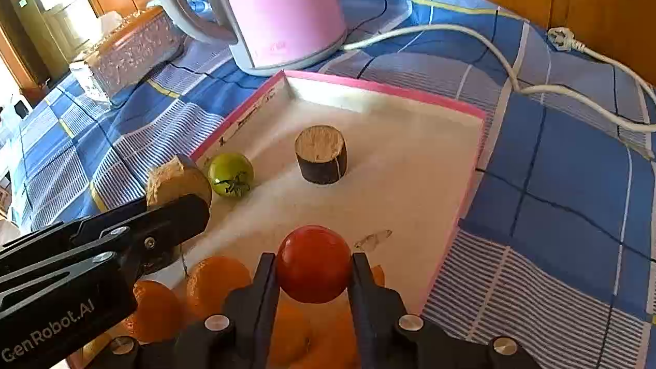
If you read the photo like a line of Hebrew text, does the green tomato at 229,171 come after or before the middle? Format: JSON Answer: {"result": "after"}
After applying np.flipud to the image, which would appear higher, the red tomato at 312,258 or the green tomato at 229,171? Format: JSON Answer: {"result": "the red tomato"}
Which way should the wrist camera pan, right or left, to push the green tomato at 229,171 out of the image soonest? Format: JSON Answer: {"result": "right"}
